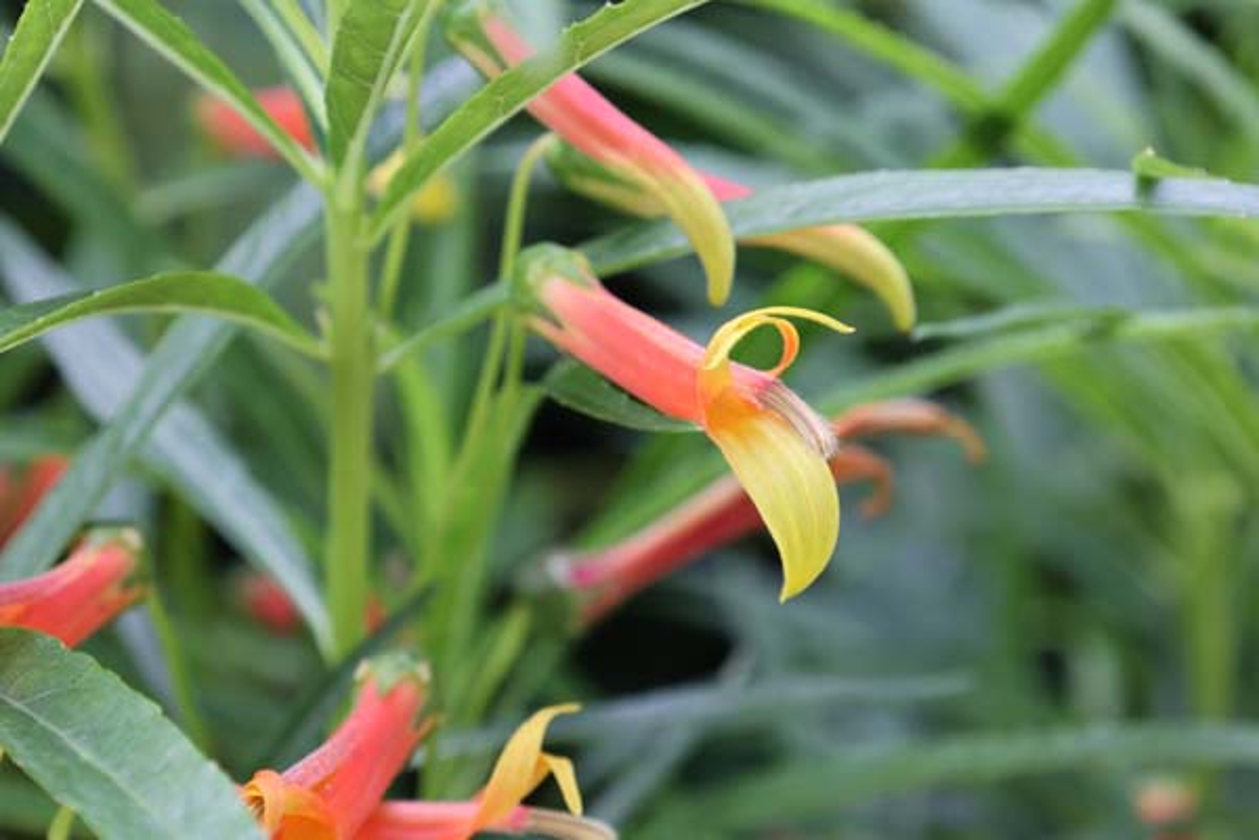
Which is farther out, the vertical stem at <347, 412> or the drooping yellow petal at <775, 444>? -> the vertical stem
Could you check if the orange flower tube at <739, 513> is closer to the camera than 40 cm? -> yes
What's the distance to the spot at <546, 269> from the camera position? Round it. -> about 22 cm
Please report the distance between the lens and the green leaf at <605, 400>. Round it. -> about 21 cm
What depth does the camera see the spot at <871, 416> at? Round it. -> about 27 cm
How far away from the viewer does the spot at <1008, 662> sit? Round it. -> about 34 cm
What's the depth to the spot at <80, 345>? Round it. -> about 27 cm
